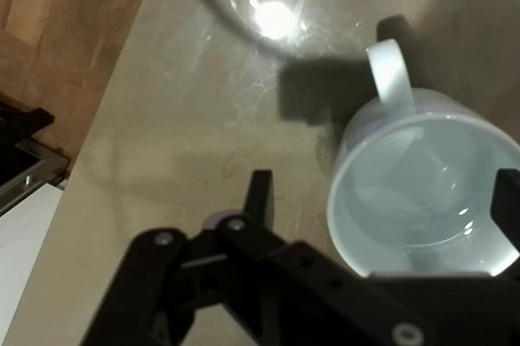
The longest side of the white handle at (387, 63) is approximately 3 cm.
In the comparison between the white handle at (387, 63) and the white mug at (424, 153), the closer to the camera is the white handle.
